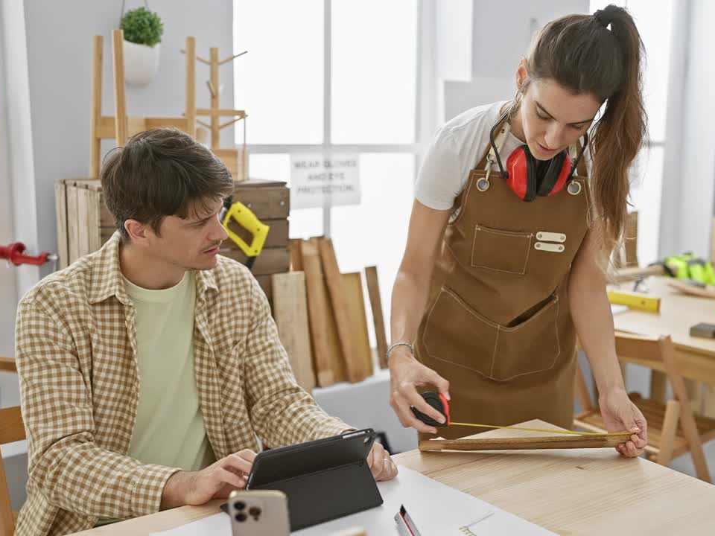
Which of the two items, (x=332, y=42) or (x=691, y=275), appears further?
(x=691, y=275)

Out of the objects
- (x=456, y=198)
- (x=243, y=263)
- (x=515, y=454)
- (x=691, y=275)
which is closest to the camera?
(x=515, y=454)

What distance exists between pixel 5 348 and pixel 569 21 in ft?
6.88

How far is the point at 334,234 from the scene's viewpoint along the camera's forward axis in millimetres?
3478

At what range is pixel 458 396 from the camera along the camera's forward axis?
1915 mm

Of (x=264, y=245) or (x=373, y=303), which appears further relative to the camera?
(x=373, y=303)

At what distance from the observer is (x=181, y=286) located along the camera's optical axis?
1684 millimetres

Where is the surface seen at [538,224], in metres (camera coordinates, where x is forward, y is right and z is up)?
(1.76, 0.39, 0.09)

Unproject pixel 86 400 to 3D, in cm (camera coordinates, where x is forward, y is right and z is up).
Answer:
(149, -48, -23)

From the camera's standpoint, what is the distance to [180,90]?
2.89m

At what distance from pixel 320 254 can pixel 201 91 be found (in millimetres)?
718

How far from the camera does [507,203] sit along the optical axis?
1760mm

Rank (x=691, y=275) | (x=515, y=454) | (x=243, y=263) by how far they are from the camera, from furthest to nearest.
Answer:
(x=691, y=275) → (x=243, y=263) → (x=515, y=454)

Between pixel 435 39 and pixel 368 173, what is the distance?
2.27 feet

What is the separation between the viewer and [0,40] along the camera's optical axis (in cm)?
265

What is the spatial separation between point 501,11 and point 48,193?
2029 mm

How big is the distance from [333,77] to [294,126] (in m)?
0.27

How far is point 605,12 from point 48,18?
1.75 meters

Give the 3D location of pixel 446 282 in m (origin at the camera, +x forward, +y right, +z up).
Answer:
(1.90, 0.20, -0.03)

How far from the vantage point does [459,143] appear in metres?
1.76

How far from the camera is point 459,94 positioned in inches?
136

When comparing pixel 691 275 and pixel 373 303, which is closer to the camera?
pixel 373 303

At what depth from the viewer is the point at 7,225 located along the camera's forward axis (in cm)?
271
